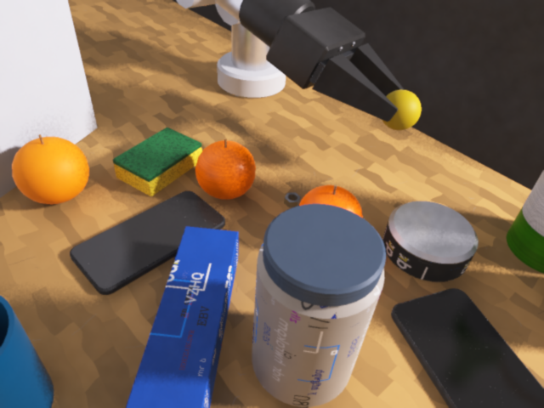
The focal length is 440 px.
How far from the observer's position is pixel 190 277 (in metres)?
0.36

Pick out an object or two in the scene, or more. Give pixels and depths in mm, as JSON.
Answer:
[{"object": "phone", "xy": [142, 241], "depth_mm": 427}, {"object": "ball", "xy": [405, 110], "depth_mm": 456}, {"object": "jar", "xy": [314, 301], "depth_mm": 242}, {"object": "nut", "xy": [291, 197], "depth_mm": 496}]

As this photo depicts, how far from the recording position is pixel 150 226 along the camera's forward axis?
1.452ft

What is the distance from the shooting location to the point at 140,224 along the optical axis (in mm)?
443

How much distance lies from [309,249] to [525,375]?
22.5 cm

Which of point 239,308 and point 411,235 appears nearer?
point 239,308

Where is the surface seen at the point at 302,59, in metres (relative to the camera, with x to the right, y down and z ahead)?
(0.031, -0.148, 0.455)

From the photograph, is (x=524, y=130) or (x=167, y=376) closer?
(x=167, y=376)

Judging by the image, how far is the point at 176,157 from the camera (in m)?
0.50

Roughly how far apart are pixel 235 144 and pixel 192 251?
0.458ft

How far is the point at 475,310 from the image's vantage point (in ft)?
1.28

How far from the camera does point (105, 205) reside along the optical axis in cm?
47.4

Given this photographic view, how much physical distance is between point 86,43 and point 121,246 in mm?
516

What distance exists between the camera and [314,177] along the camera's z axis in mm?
532

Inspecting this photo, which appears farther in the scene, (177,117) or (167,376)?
(177,117)

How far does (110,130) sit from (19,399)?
38.0 cm

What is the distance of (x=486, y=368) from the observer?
0.35 metres

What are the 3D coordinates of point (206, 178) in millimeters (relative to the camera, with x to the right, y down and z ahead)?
(-68, -26, 458)
